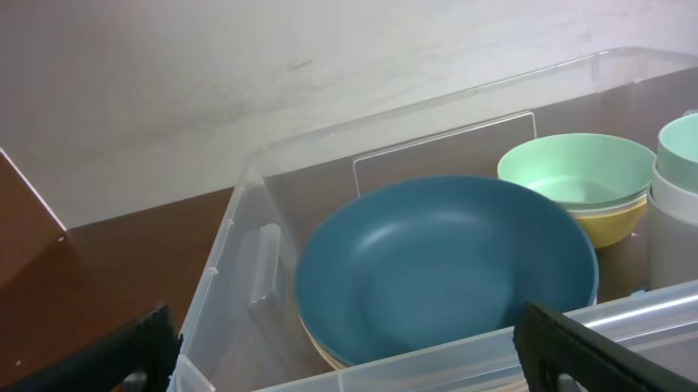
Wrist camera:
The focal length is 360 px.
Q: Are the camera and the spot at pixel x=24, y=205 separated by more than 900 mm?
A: Nope.
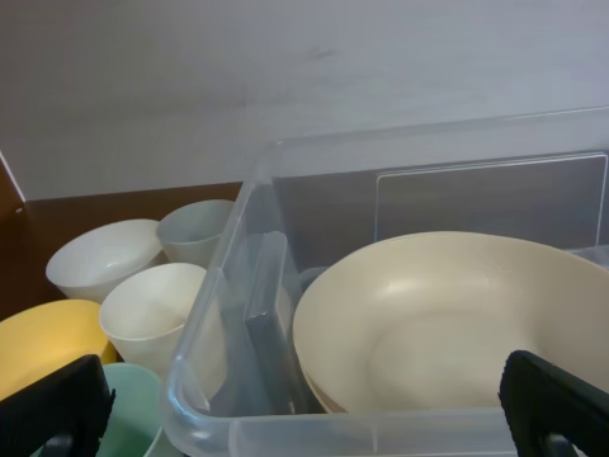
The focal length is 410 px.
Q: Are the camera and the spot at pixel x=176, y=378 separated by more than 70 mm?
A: Yep.
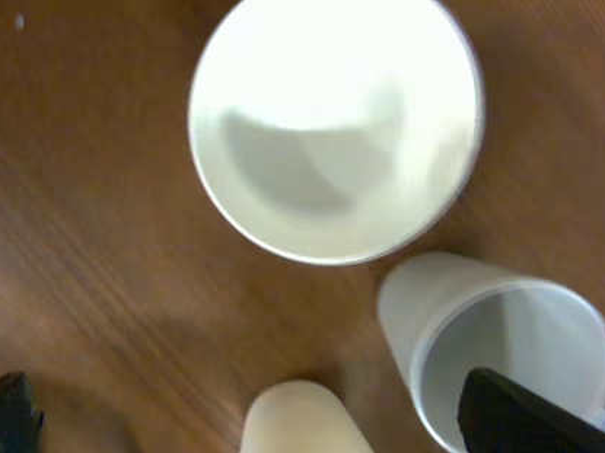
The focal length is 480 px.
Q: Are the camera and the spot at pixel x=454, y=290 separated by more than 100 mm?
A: Yep.
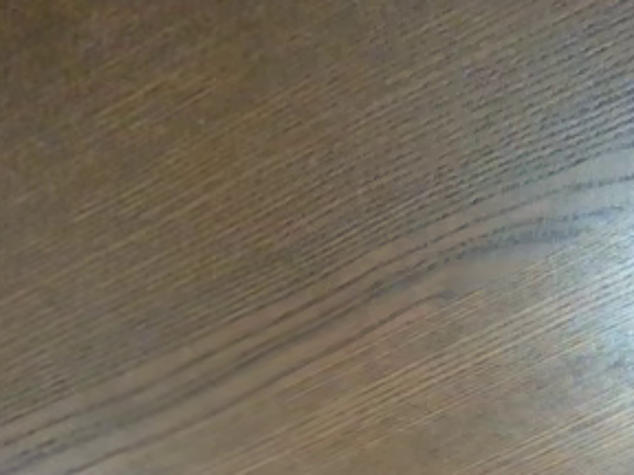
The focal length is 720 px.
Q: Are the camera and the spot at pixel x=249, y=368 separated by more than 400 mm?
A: Nope.
